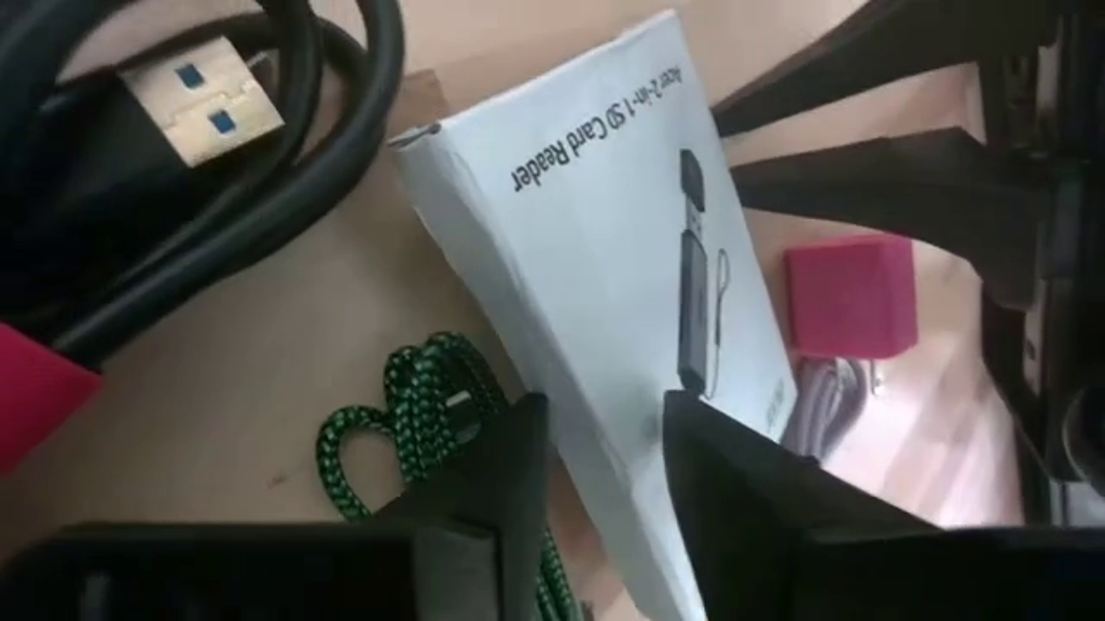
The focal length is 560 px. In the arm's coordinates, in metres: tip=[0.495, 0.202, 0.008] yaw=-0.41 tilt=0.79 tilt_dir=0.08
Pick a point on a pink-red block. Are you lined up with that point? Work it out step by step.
Pink-red block: at (850, 273)
Going straight down, the gripper lands at: (607, 409)
Offset right in the picture ≈ 0.099 m
Offset up in the picture ≈ 0.030 m
Picture right, in the arm's axes = (cos(yaw), sin(yaw)) = (cos(-0.41), sin(-0.41)) = (0.917, -0.399)
Picture up, in the arm's axes = (-sin(yaw), cos(yaw)) = (0.399, 0.917)
Move = offset right · picture right + offset up · picture up = 0.099 · (0.917, -0.399) + 0.030 · (0.399, 0.917) = (0.103, -0.012) m
Goal = tip + move = (0.495, 0.202) + (0.103, -0.012) = (0.598, 0.190) m
Length of the move = √(0.103² + (-0.012)²) = 0.104 m
Lined up (within 0.02 m)? 0.104 ≥ 0.02, so no
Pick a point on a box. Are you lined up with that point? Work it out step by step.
Box: at (570, 183)
Going straight down, the gripper lands at: (607, 409)
Offset right in the picture ≈ -0.016 m
Offset up in the picture ≈ 0.041 m
Picture right, in the arm's axes = (cos(yaw), sin(yaw)) = (cos(-0.41), sin(-0.41)) = (0.917, -0.399)
Picture up, in the arm's axes = (-sin(yaw), cos(yaw)) = (0.399, 0.917)
Move = offset right · picture right + offset up · picture up = -0.016 · (0.917, -0.399) + 0.041 · (0.399, 0.917) = (0.002, 0.044) m
Goal = tip + move = (0.495, 0.202) + (0.002, 0.044) = (0.497, 0.246) m
Length of the move = √(0.002² + 0.044²) = 0.044 m
Lined up (within 0.02 m)? 0.044 ≥ 0.02, so no
